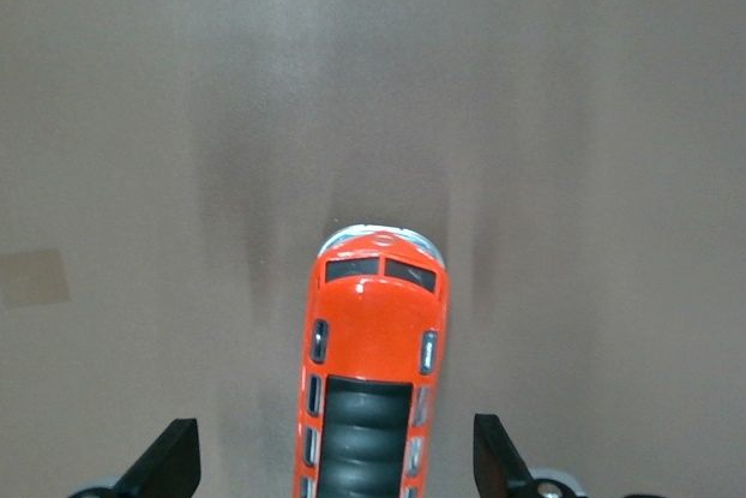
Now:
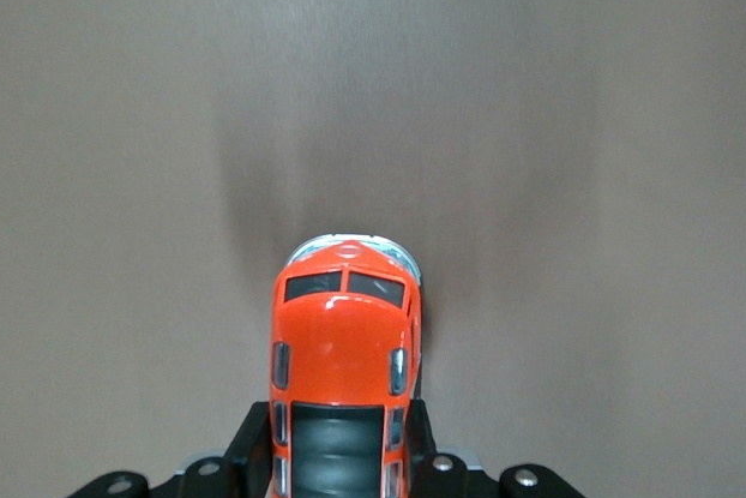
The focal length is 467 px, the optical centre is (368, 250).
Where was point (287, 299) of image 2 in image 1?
moved
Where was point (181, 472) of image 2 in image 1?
on the gripper
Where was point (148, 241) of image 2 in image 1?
out of view
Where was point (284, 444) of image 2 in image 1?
moved
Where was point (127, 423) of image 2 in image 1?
out of view
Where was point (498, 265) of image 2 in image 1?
out of view
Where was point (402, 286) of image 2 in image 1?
moved
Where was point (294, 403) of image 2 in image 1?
moved
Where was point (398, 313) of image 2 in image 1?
moved
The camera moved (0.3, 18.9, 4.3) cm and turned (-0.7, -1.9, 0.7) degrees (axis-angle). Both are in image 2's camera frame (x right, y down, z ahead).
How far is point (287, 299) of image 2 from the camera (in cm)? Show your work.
Same point in image 1: it moved, so can't triangulate
Estimated depth ≈ 13.7 cm
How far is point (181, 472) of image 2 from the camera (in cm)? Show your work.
Same point in image 1: it moves with the camera, so can't triangulate
Estimated depth ≈ 12.1 cm
